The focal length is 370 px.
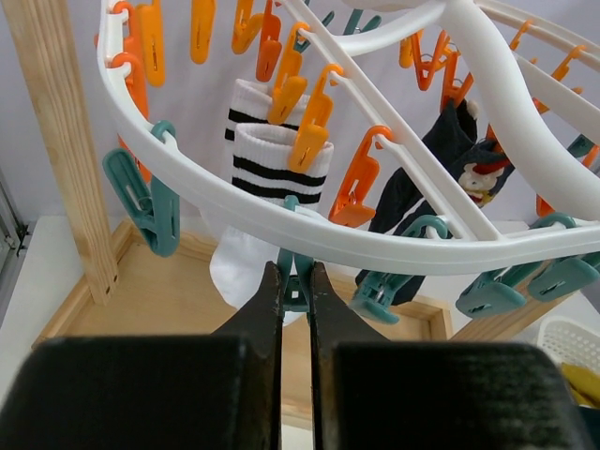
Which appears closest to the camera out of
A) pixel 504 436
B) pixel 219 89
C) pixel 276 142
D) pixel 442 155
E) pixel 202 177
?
pixel 504 436

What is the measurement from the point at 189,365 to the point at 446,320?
0.65 m

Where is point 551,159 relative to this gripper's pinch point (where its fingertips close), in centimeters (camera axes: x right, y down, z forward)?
(11.7, -4.9, 1.9)

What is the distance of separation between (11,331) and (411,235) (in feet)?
1.86

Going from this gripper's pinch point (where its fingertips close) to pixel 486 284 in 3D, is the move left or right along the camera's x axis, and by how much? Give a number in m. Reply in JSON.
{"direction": "right", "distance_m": 0.088}

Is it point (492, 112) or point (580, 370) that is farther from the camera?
point (580, 370)

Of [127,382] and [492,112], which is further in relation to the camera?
[492,112]

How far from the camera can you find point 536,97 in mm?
258

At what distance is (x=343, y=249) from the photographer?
0.12m

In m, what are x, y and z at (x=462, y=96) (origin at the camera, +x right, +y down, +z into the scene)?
(0.136, -0.112, 0.309)

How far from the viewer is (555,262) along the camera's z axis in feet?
0.60

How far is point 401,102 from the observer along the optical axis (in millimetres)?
588

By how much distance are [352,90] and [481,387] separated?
0.19 m

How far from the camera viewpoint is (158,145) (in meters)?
0.12

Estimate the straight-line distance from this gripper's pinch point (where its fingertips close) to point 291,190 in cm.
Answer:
13.0

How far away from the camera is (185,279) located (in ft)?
1.95

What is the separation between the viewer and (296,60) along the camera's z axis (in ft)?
0.82

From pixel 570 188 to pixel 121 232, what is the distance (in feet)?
1.90

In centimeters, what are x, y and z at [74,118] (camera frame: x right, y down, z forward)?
(-20.8, -10.0, 33.1)

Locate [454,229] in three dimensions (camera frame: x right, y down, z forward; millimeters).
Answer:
(57, 0, 138)

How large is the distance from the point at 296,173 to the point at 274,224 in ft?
0.48

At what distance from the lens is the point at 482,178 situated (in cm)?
31.1

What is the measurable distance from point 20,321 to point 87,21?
39.8 centimetres

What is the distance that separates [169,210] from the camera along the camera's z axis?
6.28 inches

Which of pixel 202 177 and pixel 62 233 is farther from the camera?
pixel 62 233

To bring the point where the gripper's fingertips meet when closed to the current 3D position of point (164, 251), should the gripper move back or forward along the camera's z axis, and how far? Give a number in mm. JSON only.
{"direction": "forward", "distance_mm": 29}

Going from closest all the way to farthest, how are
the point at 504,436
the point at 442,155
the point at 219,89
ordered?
the point at 504,436 < the point at 442,155 < the point at 219,89
